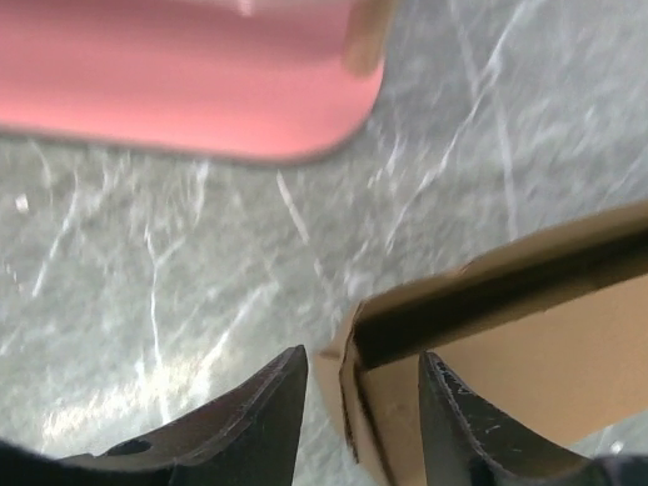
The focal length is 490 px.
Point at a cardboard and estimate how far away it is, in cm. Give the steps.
Position in the image: (581, 324)
Opposite edges: (532, 235), (610, 423)
Apparent size = sqrt((610 - 532)**2 + (423 - 235)**2) = 204 px
Real size ~ 8.9 cm
Depth = focal length * real size / apparent size = 490 * 8.9 / 204 = 21.4 cm
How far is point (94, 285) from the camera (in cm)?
35.2
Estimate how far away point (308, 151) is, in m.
0.374
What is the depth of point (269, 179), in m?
0.392
